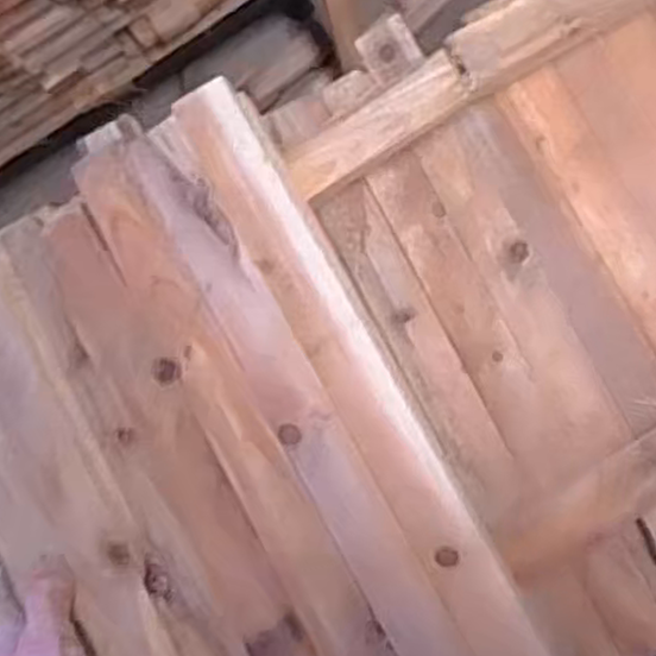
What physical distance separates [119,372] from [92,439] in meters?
0.05

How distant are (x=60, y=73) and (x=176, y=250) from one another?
0.75 metres

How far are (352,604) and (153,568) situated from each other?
0.14 meters

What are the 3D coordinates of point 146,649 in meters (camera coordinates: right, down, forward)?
(-0.114, 0.210, 0.611)

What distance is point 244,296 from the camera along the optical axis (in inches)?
23.83

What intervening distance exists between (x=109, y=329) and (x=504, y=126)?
0.32 meters

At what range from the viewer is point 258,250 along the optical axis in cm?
60.2

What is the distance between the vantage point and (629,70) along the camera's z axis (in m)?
0.61

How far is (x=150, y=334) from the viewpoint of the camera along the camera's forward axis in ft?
2.04

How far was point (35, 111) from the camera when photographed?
1315mm

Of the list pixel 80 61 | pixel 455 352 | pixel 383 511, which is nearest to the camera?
pixel 383 511

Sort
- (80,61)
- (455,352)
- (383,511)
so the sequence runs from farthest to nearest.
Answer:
(80,61) → (455,352) → (383,511)

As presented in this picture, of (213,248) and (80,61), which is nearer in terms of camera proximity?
(213,248)

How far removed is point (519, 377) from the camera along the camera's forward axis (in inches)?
24.64

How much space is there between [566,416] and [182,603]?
29.0 centimetres

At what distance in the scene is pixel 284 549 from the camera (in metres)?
0.59

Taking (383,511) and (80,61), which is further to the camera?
(80,61)

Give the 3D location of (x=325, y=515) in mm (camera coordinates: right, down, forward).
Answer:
(1, 122, 585)

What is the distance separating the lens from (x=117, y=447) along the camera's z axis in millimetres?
631

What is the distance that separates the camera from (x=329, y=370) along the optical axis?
585 mm

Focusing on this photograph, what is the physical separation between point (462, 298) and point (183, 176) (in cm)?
21.8

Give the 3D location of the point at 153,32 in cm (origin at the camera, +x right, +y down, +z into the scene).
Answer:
(-24.2, -42.4, 126.6)
